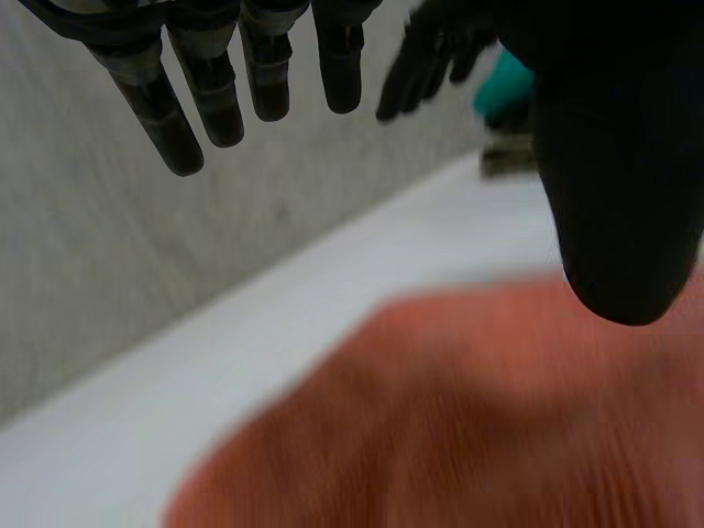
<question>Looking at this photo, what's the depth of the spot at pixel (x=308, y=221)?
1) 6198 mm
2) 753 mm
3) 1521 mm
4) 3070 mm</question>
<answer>2</answer>
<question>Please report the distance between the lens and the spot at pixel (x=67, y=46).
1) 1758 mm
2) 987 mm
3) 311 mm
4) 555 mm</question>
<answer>4</answer>
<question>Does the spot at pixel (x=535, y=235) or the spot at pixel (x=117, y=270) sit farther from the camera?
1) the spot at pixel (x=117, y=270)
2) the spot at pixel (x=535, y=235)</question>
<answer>1</answer>
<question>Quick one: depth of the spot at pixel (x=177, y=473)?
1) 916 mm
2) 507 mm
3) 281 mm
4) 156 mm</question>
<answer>3</answer>
